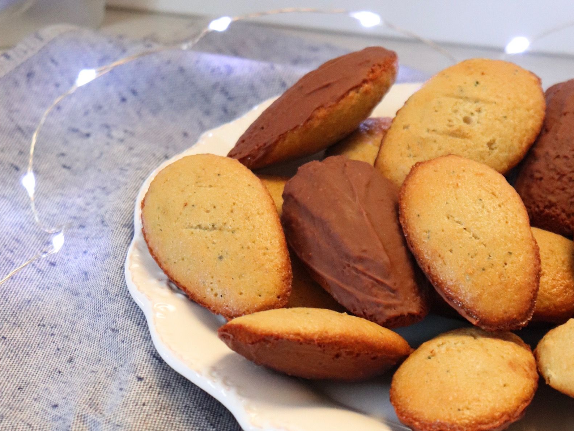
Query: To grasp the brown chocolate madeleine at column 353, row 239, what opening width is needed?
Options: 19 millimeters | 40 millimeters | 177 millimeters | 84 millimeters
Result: 40 millimeters
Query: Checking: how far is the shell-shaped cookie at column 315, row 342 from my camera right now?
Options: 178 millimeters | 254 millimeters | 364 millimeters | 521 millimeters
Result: 364 millimeters
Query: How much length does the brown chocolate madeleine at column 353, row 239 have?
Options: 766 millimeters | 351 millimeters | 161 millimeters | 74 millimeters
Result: 74 millimeters
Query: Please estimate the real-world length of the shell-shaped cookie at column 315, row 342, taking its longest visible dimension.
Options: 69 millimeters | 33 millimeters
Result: 69 millimeters
